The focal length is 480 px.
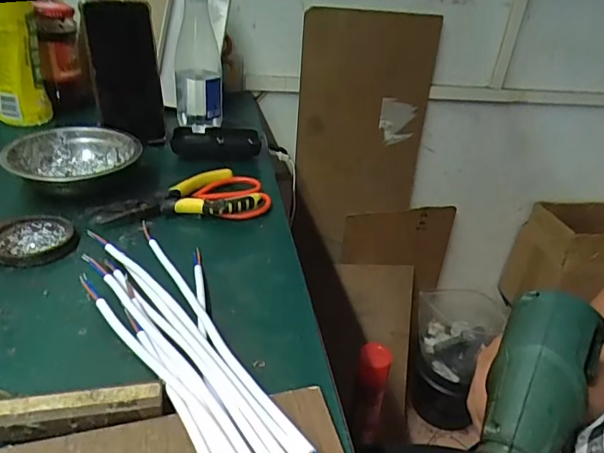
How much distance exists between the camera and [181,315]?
1.121ft

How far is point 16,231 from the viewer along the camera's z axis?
426 mm

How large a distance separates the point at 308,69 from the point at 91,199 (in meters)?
0.38

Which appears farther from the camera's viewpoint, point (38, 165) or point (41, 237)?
point (38, 165)

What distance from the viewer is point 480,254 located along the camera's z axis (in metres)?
1.01

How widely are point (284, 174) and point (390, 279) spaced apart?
1.113 ft

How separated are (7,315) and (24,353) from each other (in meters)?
0.04

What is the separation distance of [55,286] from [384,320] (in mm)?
747

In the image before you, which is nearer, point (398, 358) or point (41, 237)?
point (41, 237)

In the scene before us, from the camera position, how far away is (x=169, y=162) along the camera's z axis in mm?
561

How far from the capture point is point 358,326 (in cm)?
100.5

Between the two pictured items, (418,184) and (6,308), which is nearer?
(6,308)

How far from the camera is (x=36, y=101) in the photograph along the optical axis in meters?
0.61

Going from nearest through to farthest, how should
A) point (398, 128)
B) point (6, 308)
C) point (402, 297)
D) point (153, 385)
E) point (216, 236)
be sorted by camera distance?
point (153, 385)
point (6, 308)
point (216, 236)
point (398, 128)
point (402, 297)

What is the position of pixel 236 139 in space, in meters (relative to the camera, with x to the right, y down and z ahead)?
(-0.079, -0.105, 0.579)

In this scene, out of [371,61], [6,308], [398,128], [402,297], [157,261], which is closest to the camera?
[6,308]

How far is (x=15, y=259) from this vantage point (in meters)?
0.40

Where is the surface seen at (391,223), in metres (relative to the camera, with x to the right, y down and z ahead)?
(0.176, -0.005, 0.927)

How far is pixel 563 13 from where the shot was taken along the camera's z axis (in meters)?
0.80

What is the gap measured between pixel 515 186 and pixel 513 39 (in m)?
0.28

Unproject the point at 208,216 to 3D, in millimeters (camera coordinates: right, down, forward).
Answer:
(-91, -10, 473)

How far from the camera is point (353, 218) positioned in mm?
901

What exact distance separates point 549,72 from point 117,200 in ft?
2.50
